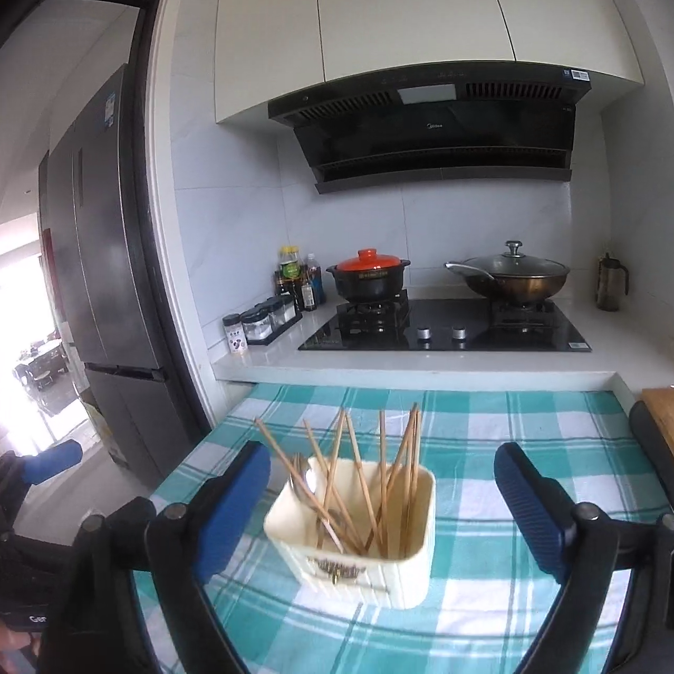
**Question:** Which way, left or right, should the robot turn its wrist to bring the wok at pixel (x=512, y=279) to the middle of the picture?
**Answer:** right

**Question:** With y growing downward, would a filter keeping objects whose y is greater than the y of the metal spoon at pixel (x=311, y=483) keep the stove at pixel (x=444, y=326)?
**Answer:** no

